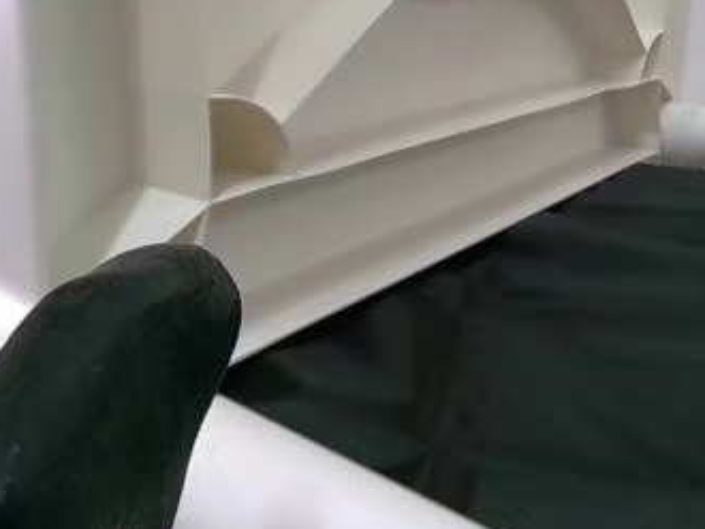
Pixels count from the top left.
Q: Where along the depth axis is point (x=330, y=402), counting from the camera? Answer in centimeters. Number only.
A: 27.8
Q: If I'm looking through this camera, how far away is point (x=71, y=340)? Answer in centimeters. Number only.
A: 7.3
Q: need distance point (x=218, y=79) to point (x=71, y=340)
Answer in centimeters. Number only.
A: 19.3
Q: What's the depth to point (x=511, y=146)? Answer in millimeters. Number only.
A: 432
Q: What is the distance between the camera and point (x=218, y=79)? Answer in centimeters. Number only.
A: 25.5
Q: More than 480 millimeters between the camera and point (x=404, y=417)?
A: no
